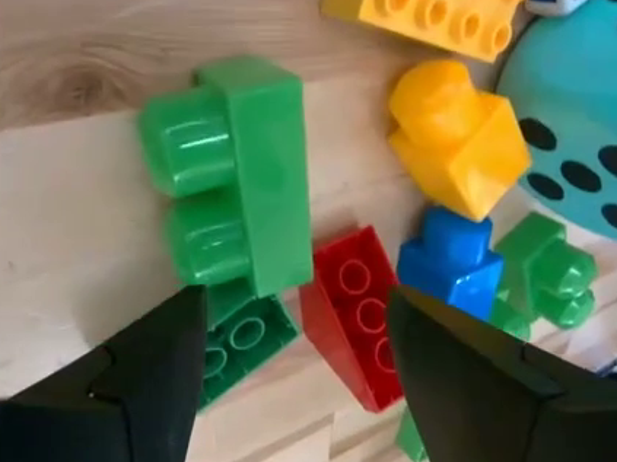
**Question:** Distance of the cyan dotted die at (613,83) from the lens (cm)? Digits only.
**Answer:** 15

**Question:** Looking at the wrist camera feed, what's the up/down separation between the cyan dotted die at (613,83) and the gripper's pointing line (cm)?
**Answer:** up: 5

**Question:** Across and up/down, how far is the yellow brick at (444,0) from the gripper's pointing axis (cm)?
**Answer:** right: 4 and up: 7

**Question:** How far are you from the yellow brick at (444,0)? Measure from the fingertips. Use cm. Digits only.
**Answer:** 10

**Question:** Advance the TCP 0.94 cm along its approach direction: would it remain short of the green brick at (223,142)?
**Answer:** yes

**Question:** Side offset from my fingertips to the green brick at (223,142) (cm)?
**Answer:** left: 2

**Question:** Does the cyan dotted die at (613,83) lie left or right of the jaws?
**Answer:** right

